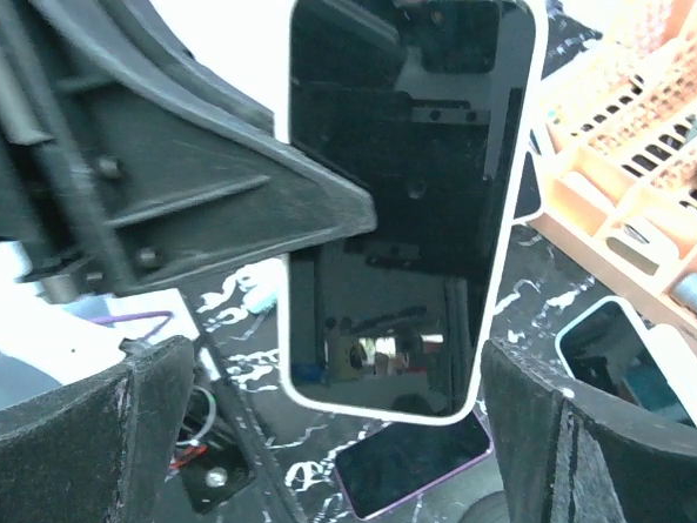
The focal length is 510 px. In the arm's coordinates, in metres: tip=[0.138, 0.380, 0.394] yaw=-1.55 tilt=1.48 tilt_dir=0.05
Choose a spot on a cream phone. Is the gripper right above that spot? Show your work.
Cream phone: pixel (414, 76)
Spot straight below the gripper: (375, 416)
Gap right in the image ≈ 0.034 m
Gap up in the image ≈ 0.063 m
Image right, in the arm's axes = (cos(yaw), sin(yaw)) = (cos(-1.55), sin(-1.55)) = (0.021, -1.000)
Image up, in the arm's axes = (-sin(yaw), cos(yaw)) = (1.000, 0.021)
Move = gap right × image right + gap up × image up = 0.034 × (0.021, -1.000) + 0.063 × (1.000, 0.021) = (0.064, -0.033) m
Goal = tip + move = (0.138, 0.380) + (0.064, -0.033) = (0.202, 0.347) m
Distance to move = √(0.064² + (-0.033)²) = 0.072 m
Lined up (within 0.02 m)? 0.072 ≥ 0.02, so no
